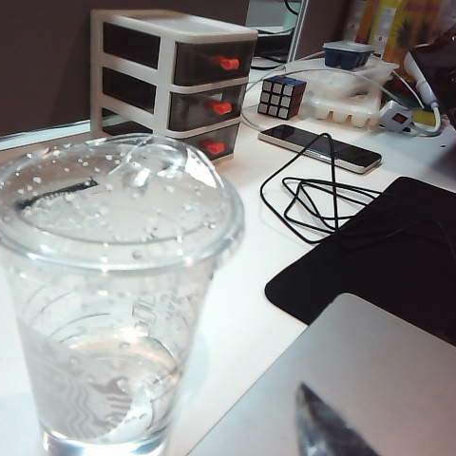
### How much does the wrist need to advance for the fingertips to be even with the cup at (108, 232)? Tell me briefly.
0.056 m from the fingertips.

### What is the distance that the fingertips are from the laptop at (388, 375)? Tell me briefly.
The fingertips are 0.221 m from the laptop at (388, 375).

### Tell me the up/down offset of the cup at (108, 232) relative to the end effector's line of sight in the wrist image. Tell me briefly.
0.011 m up.

### Measure the sideways offset of the cup at (108, 232) from the jaws. Tell me briefly.
Roughly 0.010 m left.

